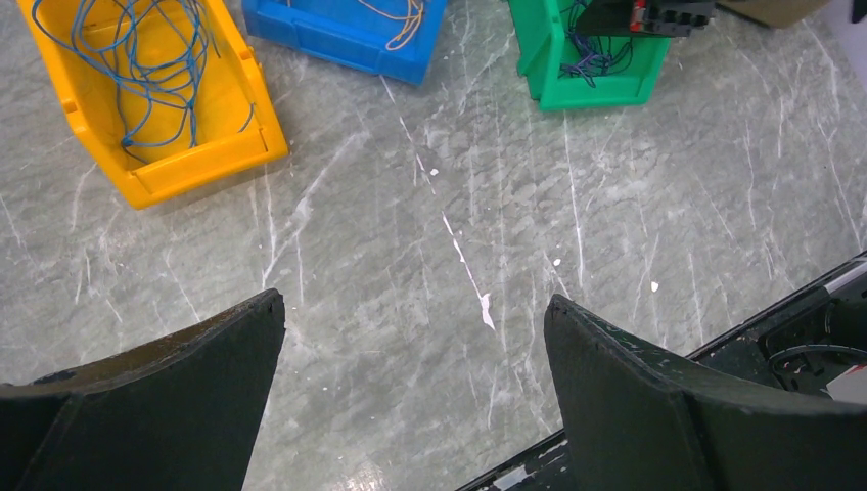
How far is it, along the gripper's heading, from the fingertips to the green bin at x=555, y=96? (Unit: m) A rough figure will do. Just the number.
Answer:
0.29
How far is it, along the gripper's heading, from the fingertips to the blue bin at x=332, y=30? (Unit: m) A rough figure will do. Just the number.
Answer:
0.28
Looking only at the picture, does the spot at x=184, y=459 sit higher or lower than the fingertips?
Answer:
lower
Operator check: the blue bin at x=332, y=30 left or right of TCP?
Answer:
left
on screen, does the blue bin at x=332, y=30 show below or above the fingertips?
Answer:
above
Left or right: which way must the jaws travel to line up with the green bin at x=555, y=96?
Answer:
right
